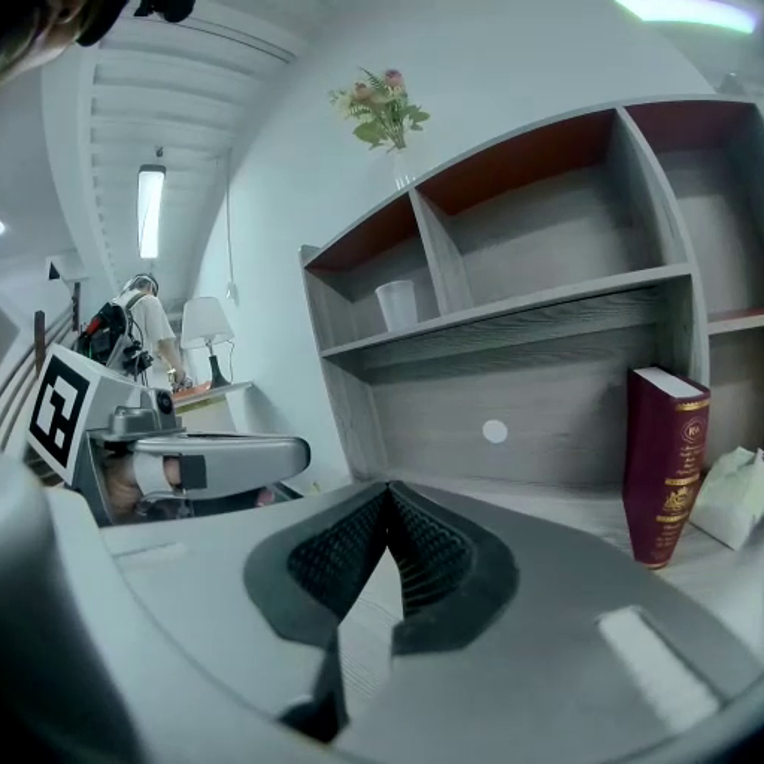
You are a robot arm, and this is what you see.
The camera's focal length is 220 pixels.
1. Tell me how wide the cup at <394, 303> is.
~6.0 centimetres.
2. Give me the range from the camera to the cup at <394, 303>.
~36.3 centimetres.
